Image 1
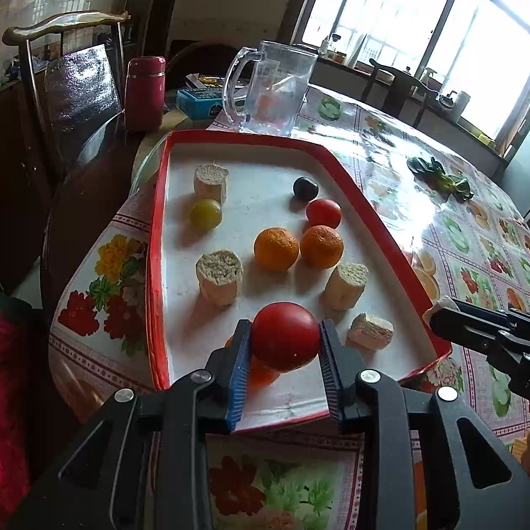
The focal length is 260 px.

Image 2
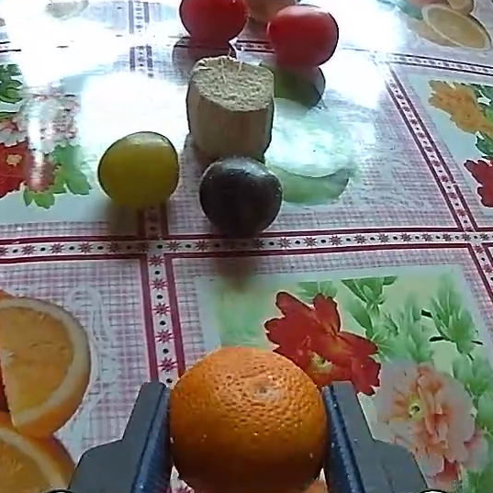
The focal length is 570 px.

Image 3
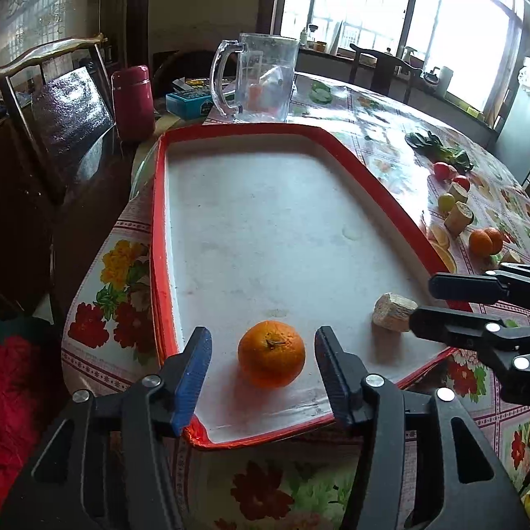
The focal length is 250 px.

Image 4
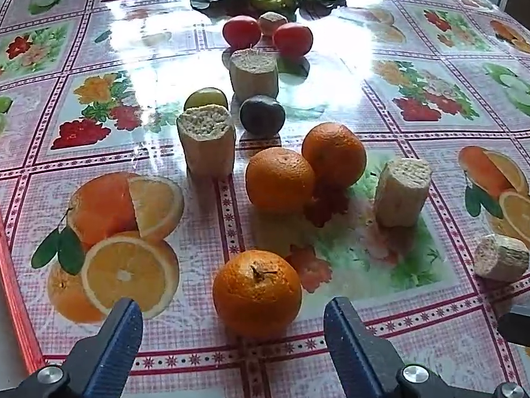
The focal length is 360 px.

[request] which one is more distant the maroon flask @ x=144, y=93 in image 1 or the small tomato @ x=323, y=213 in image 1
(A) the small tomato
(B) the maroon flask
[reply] (B)
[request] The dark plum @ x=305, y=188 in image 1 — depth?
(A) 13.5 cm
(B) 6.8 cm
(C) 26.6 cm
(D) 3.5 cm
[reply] (C)
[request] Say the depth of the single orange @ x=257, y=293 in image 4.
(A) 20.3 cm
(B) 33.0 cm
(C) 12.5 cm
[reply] (C)
